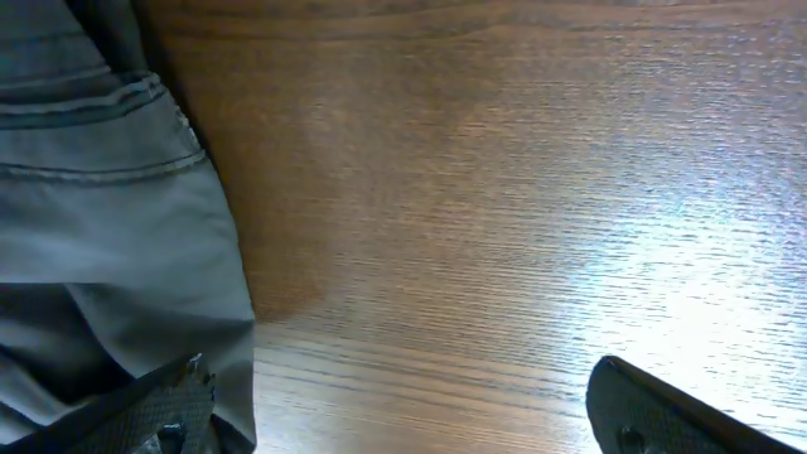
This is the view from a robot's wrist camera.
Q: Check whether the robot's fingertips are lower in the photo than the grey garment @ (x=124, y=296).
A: Yes.
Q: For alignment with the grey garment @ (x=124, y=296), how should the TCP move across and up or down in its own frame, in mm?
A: Aligning the claw with the grey garment @ (x=124, y=296) in gripper coordinates takes 114 mm left and 25 mm down.
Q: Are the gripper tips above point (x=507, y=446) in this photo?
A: Yes.
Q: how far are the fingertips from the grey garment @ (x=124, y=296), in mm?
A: The fingertips are 135 mm from the grey garment @ (x=124, y=296).
